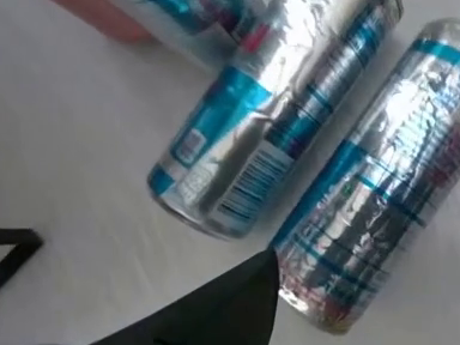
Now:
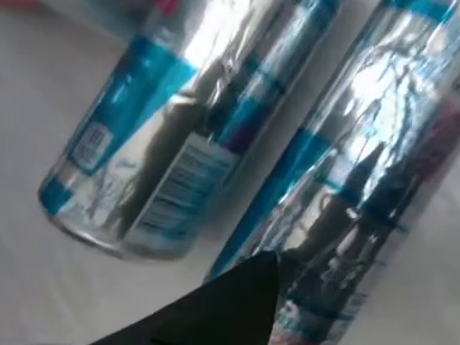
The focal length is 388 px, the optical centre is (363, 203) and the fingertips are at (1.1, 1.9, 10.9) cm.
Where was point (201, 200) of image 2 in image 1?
[264, 192]
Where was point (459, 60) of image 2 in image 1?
out of view
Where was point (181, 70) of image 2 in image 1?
[258, 93]
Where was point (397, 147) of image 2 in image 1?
[418, 158]
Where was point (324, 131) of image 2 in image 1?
[362, 143]
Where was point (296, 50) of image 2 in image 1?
[343, 80]
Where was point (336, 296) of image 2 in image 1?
[365, 270]
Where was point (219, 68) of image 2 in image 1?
[286, 93]
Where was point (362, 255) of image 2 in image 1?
[388, 238]
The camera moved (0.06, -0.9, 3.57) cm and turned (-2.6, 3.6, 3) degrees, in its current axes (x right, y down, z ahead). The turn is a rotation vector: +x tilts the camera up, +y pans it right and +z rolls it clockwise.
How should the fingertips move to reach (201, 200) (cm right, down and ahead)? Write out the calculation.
Match in image 1: (264, 192)
Lens distortion: small
With the camera's turn undone = (264, 192) rotated by (2.6, -3.6, -3) degrees = (236, 180)
Disparity in x = 236 − 201 = 35 px
Pixels from centre = 236 − 363 = -127 px
Depth = (focal length × move right − pixels from centre × move ahead) / disparity = (388 × 0.06 − (-127) × 3.57) / 35 = (23.28 − (-453.39)) / 35 = 476.67 / 35 = 13.6 cm
Right of the camera = (x − centre x) × depth / focal length = (201 − 363) × 13.6 / 388 = -5.7 cm
Down from the camera = (y − centre y) × depth / focal length = (200 − 203) × 13.6 / 388 = -0.1 cm
Offset = (right, down, depth) − fingertips = (-5.7, -0.1, 13.6) − (1.1, 1.9, 10.9) = (-6.8, -2.0, 2.7) cm
Would closing now pinch that exact spot? no
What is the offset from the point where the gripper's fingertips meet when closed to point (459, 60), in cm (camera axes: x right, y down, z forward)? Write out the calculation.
Match in image 1: out of view, so can't triangulate
Estimated depth ≈ 11.4 cm
Right of the camera = (x − centre x) × depth / focal length = (459 − 363) × 11.4 / 388 = 2.8 cm
Down from the camera = (y − centre y) × depth / focal length = (60 − 203) × 11.4 / 388 = -4.2 cm
Offset = (right, down, depth) − fingertips = (2.8, -4.2, 11.4) − (1.1, 1.9, 10.9) = (1.7, -6.1, 0.5) cm
Would closing now pinch that exact spot? no
